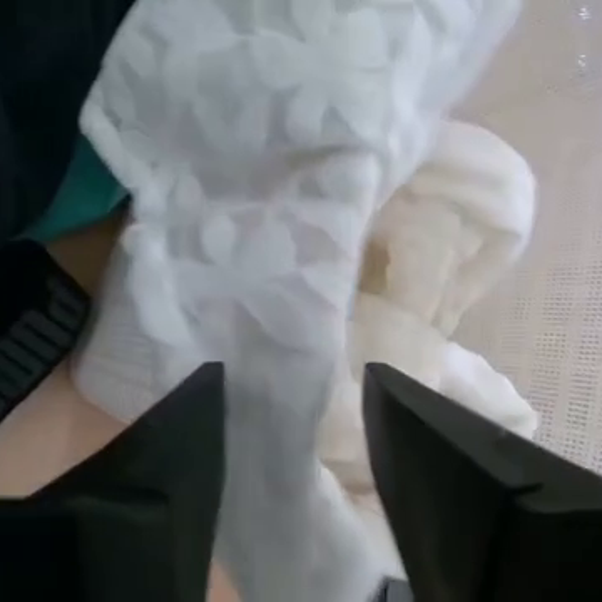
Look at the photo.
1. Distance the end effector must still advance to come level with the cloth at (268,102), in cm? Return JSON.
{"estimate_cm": 2.0}
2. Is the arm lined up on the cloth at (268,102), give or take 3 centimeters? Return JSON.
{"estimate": false}
